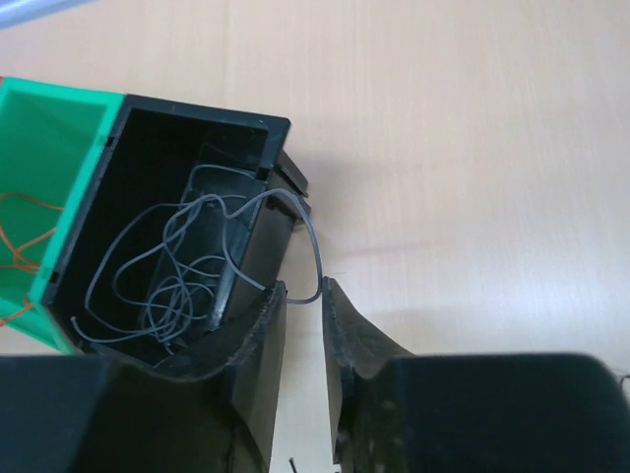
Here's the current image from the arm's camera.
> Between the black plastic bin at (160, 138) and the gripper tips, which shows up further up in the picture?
the black plastic bin at (160, 138)
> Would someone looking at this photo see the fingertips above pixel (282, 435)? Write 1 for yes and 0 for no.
1
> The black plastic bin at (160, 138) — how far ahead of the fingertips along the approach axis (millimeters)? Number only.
150
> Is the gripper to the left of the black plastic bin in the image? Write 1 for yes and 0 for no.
0
